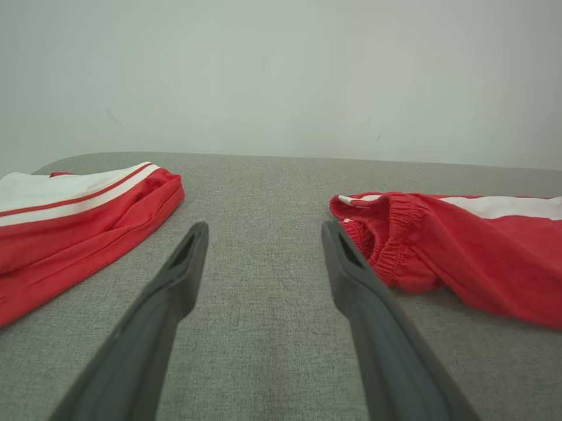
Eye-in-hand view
what is distance of point column 326, row 328 to the camera
No need to be exact. Reply in plain English.

About 0.19 meters from the camera.

So how far away from us is point column 463, row 179 in this picture? No need to be exact. Reply in plain English.

Looks like 0.41 meters.

Would you say point column 232, row 86 or point column 237, row 298 is farther from the camera? Reply in plain English.

Point column 232, row 86 is further away.

Estimate the distance that separates point column 448, row 82 and point column 476, row 300. No need to be exact. Reply in plain English.

Somewhere around 0.53 meters.

Is point column 448, row 82 out past 1 meter from the camera?

no

Is the separation between point column 442, row 334 and the camera under 0.09 meters?

no

What is the depth value of point column 476, row 300? No need to be exact. Reply in plain English.

0.20 meters, roughly.

